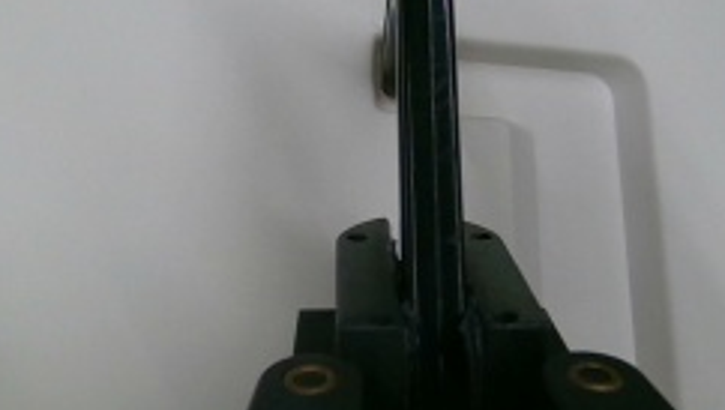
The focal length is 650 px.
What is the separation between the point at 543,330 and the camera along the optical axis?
0.079 meters

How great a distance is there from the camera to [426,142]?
0.089m

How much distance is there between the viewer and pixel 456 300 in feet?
0.277

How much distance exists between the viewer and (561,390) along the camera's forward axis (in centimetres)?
6.9

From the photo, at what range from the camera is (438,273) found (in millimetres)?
85

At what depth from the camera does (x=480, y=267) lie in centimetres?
9.4
